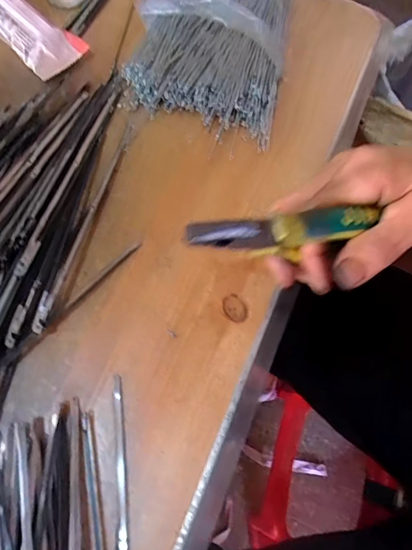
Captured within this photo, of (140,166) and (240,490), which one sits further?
(240,490)

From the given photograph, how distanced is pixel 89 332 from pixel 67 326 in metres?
0.016

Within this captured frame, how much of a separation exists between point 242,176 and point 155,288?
11.6 centimetres

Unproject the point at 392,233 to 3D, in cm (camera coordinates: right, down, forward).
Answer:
(9.7, -2.2, 21.7)

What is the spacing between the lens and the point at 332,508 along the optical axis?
80.1 centimetres

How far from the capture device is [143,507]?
24.7 cm

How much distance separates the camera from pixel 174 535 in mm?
243

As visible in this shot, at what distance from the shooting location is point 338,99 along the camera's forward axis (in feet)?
1.555

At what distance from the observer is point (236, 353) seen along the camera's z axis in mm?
282

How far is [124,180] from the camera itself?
0.318 metres

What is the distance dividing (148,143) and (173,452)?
0.232m

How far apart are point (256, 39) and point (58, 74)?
0.173m

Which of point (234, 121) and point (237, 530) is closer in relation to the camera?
point (234, 121)

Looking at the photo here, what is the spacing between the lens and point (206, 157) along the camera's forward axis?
0.325 metres

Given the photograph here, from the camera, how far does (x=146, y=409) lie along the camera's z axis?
0.872 feet

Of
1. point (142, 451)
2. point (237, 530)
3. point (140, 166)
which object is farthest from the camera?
point (237, 530)

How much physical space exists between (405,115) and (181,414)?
0.381m

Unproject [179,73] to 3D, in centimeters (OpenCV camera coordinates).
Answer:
(-2.3, -17.2, 33.8)

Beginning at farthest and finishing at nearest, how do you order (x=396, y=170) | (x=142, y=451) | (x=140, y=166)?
1. (x=140, y=166)
2. (x=142, y=451)
3. (x=396, y=170)

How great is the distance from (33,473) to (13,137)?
235 millimetres

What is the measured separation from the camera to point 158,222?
310mm

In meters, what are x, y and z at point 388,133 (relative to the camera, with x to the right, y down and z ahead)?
(0.199, -0.156, 0.450)

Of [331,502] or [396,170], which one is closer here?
[396,170]
